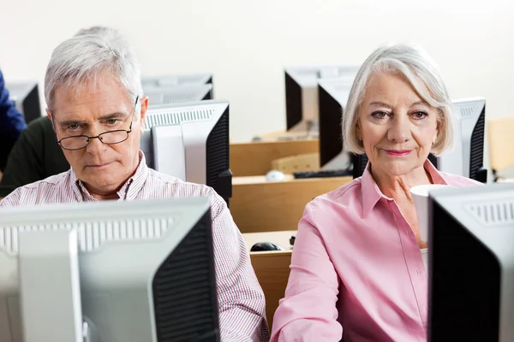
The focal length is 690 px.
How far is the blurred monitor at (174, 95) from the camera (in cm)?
291.2
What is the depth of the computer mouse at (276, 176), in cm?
313.6
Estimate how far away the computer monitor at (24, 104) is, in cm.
388.3
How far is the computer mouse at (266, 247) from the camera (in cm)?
199.6
